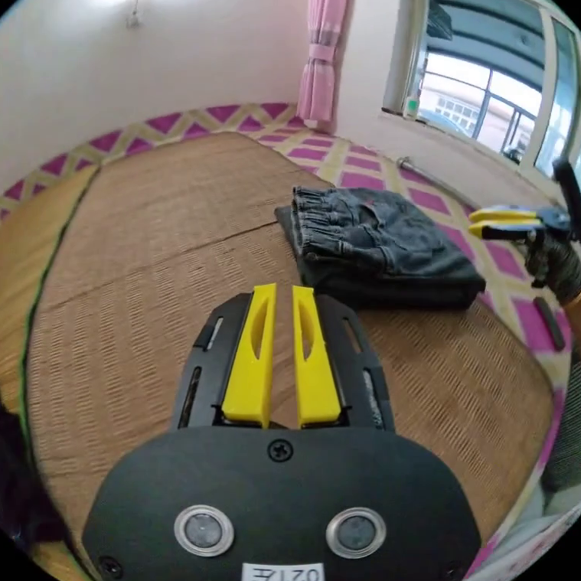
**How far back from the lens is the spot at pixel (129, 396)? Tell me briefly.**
Looks like 8.2 in.

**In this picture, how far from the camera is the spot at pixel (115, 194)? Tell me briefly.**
Estimated at 21.3 in.

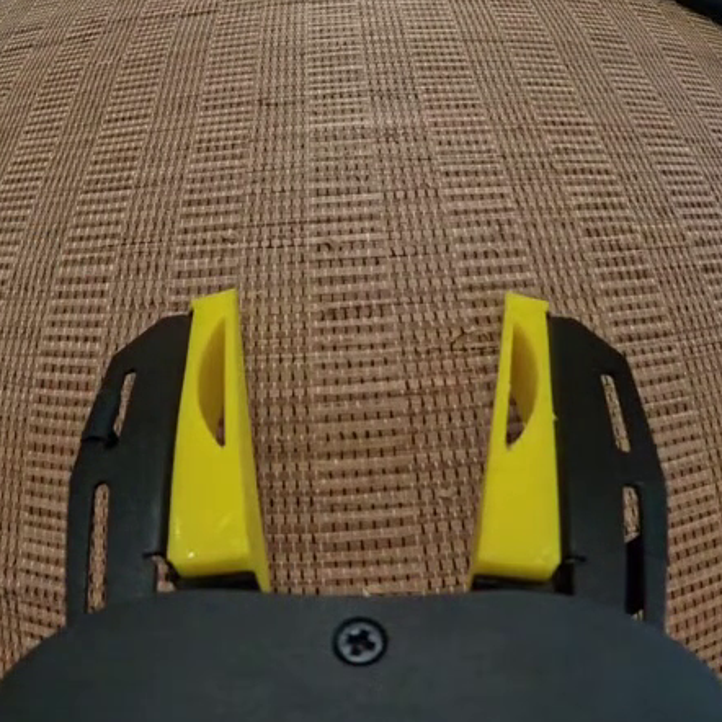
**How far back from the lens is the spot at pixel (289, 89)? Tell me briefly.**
Looks like 5.7 in.

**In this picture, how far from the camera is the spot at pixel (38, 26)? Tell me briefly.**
Estimated at 6.6 in.

